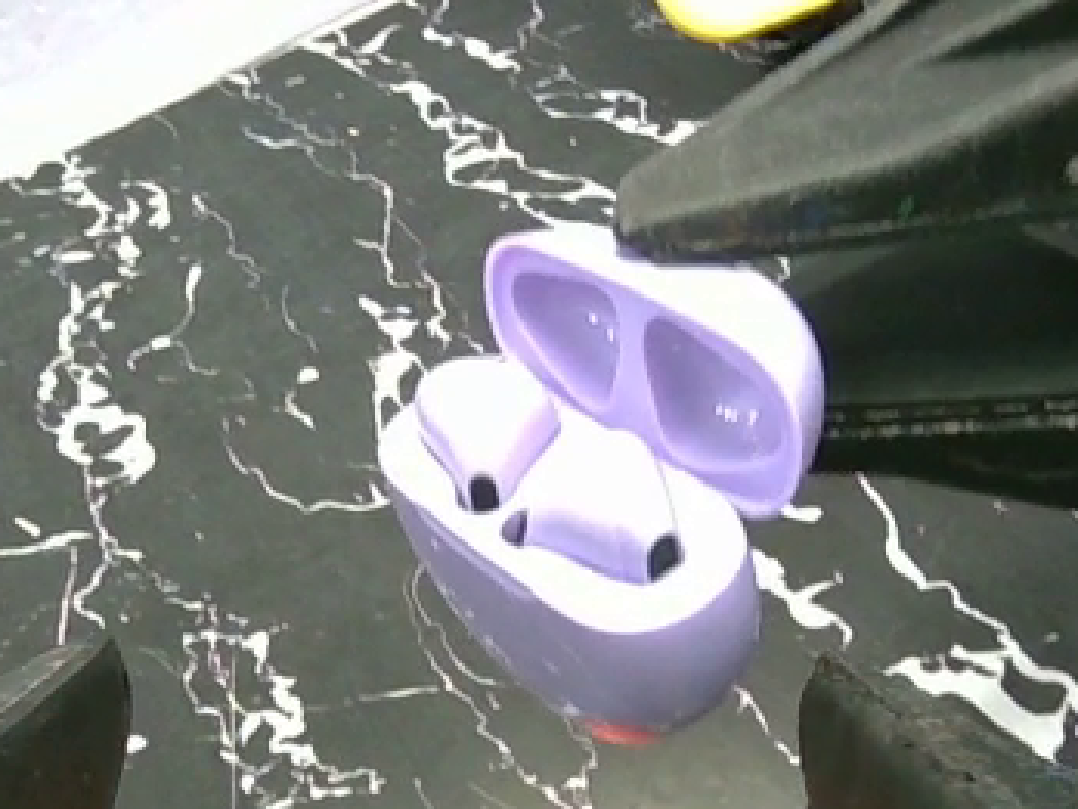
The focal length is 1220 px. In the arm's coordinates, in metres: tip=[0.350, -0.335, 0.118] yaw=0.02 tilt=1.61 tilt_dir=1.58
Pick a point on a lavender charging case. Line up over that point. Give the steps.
Lavender charging case: at (577, 472)
Where the gripper would land: (454, 683)
Error right in the image ≈ 0.019 m
Error up in the image ≈ -0.003 m
Image right, in the arm's axes = (cos(yaw), sin(yaw)) = (cos(0.02), sin(0.02)) = (1.000, 0.020)
Image up, in the arm's axes = (-sin(yaw), cos(yaw)) = (-0.020, 1.000)
Move = error right · image right + error up · image up = 0.019 · (1.000, 0.020) + (-0.003) · (-0.020, 1.000) = (0.019, -0.003) m
Target = tip + move = (0.350, -0.335) + (0.019, -0.003) = (0.369, -0.338) m
Distance to move = √(0.019² + (-0.003)²) = 0.019 m
Lined up before moving (within 0.02 m)? 0.019 < 0.02, so yes
